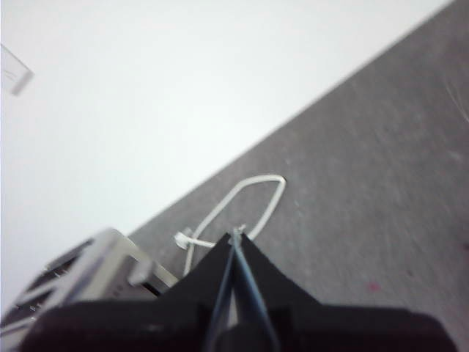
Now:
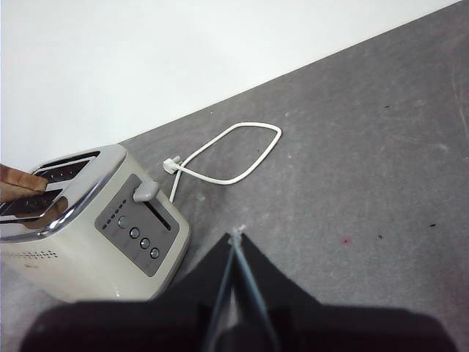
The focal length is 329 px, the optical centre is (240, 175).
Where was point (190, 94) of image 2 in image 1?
[195, 166]
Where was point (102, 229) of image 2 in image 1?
hidden
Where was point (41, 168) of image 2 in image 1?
[46, 270]
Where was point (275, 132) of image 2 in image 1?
[280, 182]
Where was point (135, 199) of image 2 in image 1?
[131, 281]
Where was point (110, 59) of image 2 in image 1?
[114, 151]
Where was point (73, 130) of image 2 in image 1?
[93, 225]
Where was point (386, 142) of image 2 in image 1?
[393, 166]
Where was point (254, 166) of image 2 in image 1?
[263, 222]
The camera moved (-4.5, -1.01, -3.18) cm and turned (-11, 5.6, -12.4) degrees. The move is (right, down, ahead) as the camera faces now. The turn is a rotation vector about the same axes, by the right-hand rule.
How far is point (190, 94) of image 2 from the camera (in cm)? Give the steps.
Match in image 1: (195, 166)
Lens distortion: small
Corrected for the turn = (195, 166) rotated by (11, -5.6, 12.4) degrees = (170, 88)
Disparity in x = 170 − 190 = -20 px
Pixels from centre = 170 − 240 = -70 px
Depth = (focal length × move right − pixels from centre × move ahead) / disparity = (329 × (-4.5) − (-70) × (-3.18)) / (-20) = (-1480.5 − 222.6) / (-20) = -1703.1 / (-20) = 85.2 cm
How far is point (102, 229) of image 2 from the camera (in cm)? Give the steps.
Match in image 1: hidden, so can't triangulate
Estimated depth ≈ 36.2 cm
